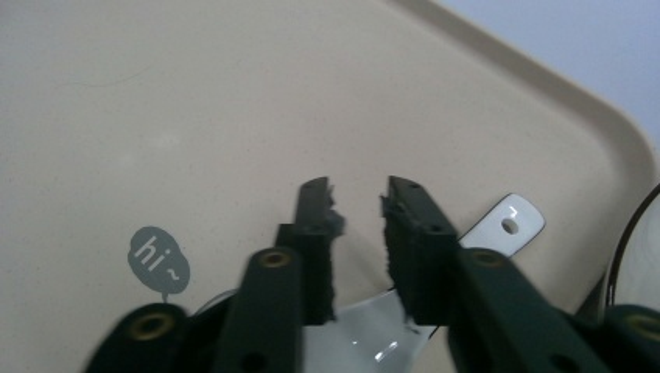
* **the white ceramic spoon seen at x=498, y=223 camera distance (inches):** 5.2
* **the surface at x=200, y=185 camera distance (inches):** 5.7
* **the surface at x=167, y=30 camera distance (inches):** 7.5
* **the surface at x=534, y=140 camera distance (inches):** 5.9
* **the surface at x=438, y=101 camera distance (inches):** 6.4
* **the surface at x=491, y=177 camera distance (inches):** 5.6
